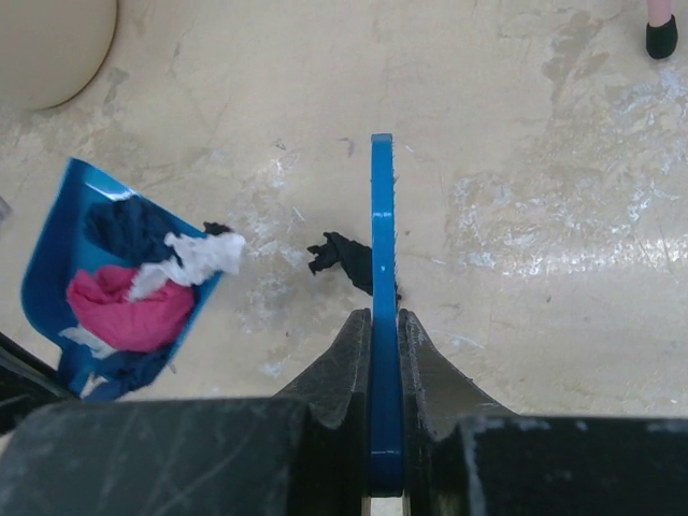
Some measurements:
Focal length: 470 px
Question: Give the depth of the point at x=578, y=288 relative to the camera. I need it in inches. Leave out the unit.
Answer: 12.9

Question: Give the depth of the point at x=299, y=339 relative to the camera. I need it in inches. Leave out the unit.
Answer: 16.3

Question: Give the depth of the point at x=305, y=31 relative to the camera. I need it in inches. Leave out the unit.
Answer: 17.6

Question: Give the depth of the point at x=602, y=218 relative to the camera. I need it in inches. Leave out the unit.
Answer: 12.8

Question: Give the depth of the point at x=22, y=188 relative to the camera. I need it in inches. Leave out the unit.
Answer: 22.8

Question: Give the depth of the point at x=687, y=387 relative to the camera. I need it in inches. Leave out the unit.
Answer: 11.5

